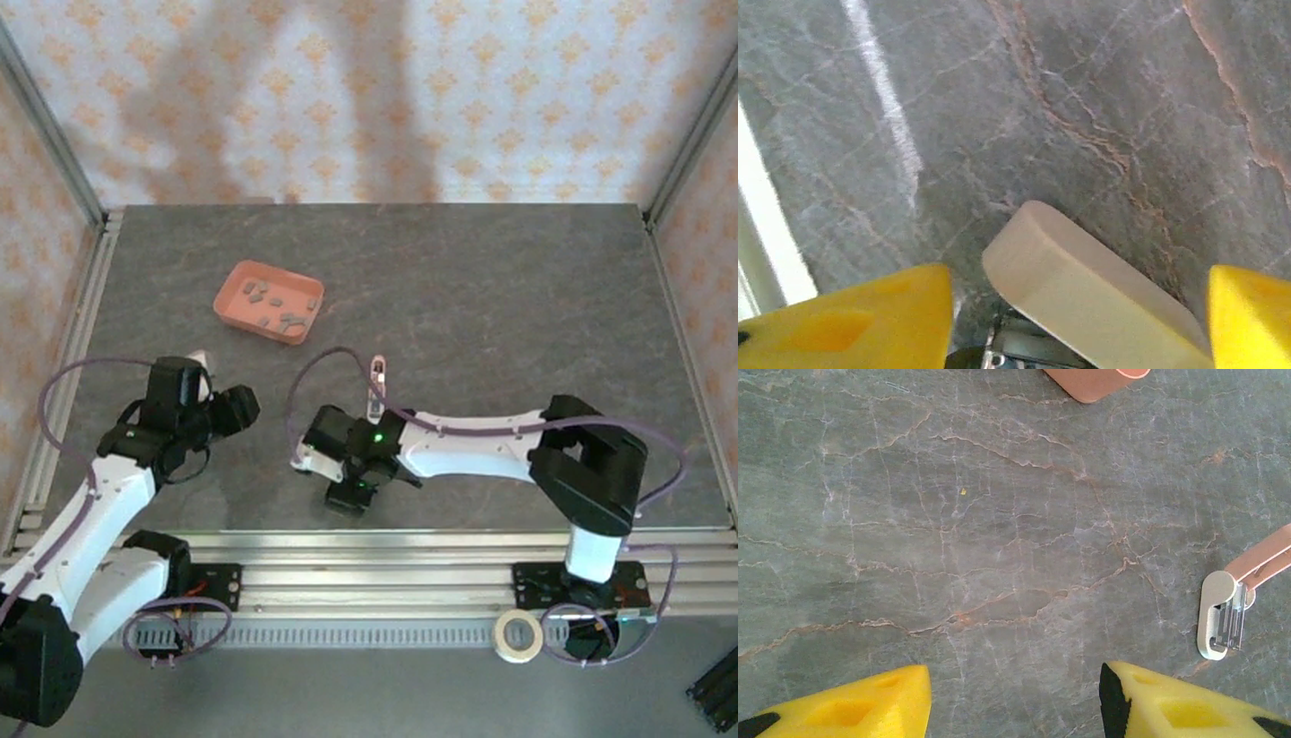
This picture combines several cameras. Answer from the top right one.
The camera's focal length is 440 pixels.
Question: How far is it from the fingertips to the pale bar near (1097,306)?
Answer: 0.6 cm

